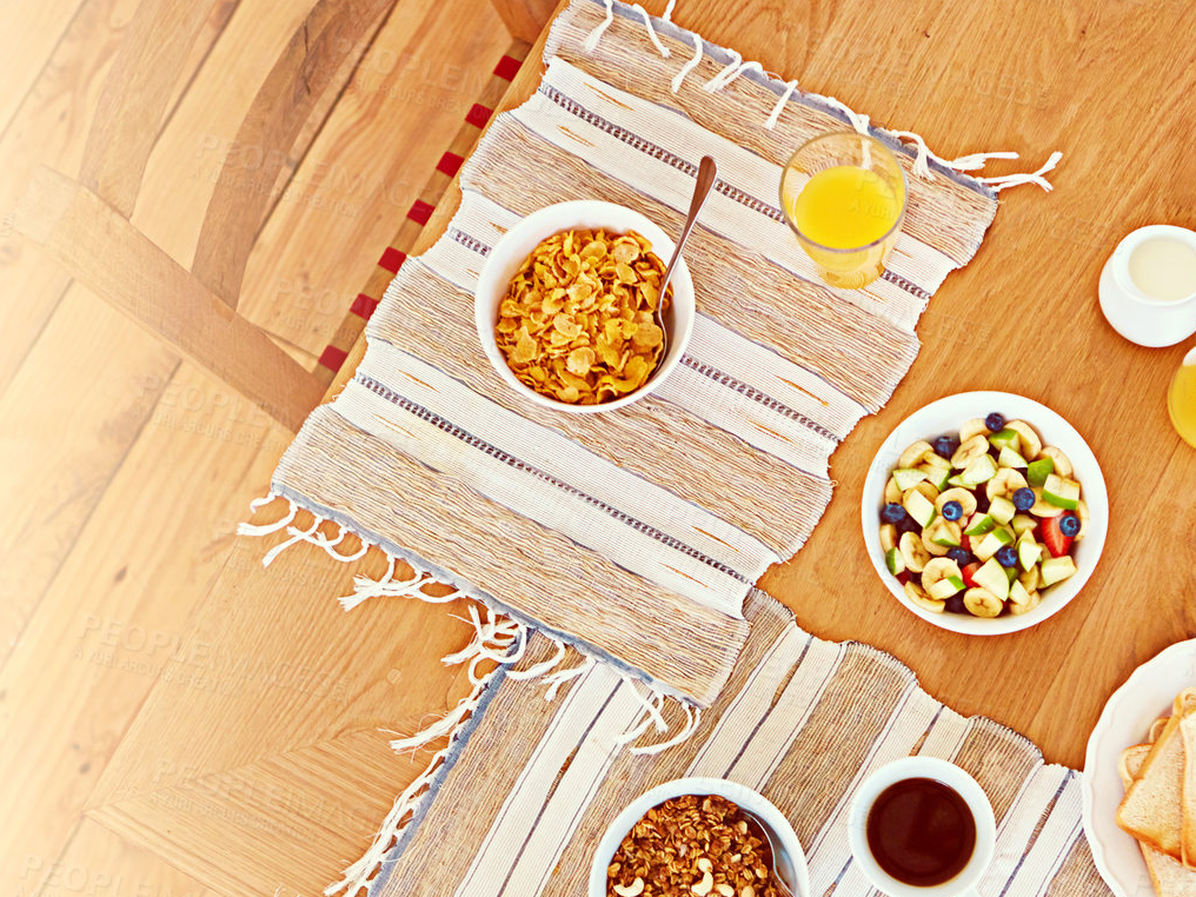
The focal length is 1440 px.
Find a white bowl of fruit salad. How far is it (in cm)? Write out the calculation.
Location: (984, 512)
Edges: (907, 609), (1062, 417)
Apparent span = √((1062 - 907)² + (609 - 417)²) = 247 px
Actual span ≈ 17.4 cm
Distance from the camera = focal length · actual span / apparent span = 1440 · 17.4 / 247 = 101.4 cm
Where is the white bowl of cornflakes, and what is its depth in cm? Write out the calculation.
Location: (580, 306)
Edges: (483, 264), (683, 351)
Apparent span = √((683 - 483)² + (351 - 264)²) = 218 px
Actual span ≈ 15.7 cm
Distance from the camera = focal length · actual span / apparent span = 1440 · 15.7 / 218 = 103.7 cm
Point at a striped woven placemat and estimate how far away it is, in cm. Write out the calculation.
Location: (675, 453)
Edges: (449, 595), (822, 99)
Apparent span = √((822 - 449)² + (595 - 99)²) = 621 px
Actual span ≈ 46.1 cm
Distance from the camera = focal length · actual span / apparent span = 1440 · 46.1 / 621 = 106.9 cm
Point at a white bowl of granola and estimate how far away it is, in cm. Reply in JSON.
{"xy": [697, 892], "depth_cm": 97.6}
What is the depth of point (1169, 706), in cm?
101.6
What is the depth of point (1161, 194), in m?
1.08
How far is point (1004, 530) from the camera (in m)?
1.01
